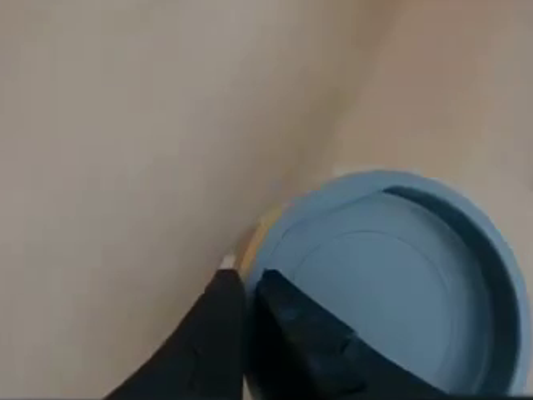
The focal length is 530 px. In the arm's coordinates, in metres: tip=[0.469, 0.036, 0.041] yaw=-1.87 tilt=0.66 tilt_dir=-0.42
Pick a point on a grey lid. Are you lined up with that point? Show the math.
Grey lid: at (390, 284)
Spot straight below the gripper: (219, 311)
Offset right in the picture: about 0.034 m
Offset up in the picture: about 0.002 m
Picture right, in the arm's axes = (cos(yaw), sin(yaw)) = (cos(-1.87), sin(-1.87)) = (-0.295, -0.956)
Picture up, in the arm's axes = (-sin(yaw), cos(yaw)) = (0.956, -0.295)
Move = offset right * picture right + offset up * picture up = 0.034 * (-0.295, -0.956) + 0.002 * (0.956, -0.295) = (-0.008, -0.033) m
Goal = tip + move = (0.469, 0.036) + (-0.008, -0.033) = (0.461, 0.003) m
Distance to move = sqrt((-0.008)^2 + (-0.033)^2) = 0.034 m
Lined up (within 0.02 m)? 0.034 >= 0.02, so no
